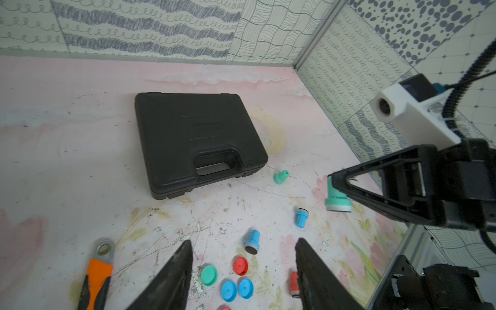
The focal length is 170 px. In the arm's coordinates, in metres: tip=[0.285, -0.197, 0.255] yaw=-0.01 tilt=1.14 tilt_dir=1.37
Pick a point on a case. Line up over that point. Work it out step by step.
Case: pixel (193, 134)
Where the gripper would land: (186, 273)
Offset right in the image ≈ -0.036 m, after correcting for the viewing angle (in raw pixels, the point is right of the landing spot)
Offset up in the image ≈ 0.200 m
Image right, in the arm's axes = (cos(yaw), sin(yaw)) = (cos(-0.01), sin(-0.01)) = (1.000, -0.010)
Image up, in the arm's axes = (-sin(yaw), cos(yaw)) = (0.010, 1.000)
Move = offset right * image right + offset up * image up = -0.036 * (1.000, -0.010) + 0.200 * (0.010, 1.000) = (-0.034, 0.200) m
Target = tip + move = (0.285, -0.197) + (-0.034, 0.200) = (0.251, 0.003) m
Distance to move = sqrt((-0.034)^2 + 0.200^2) = 0.203 m
Lined up before the move (within 0.02 m)? 0.203 >= 0.02, so no
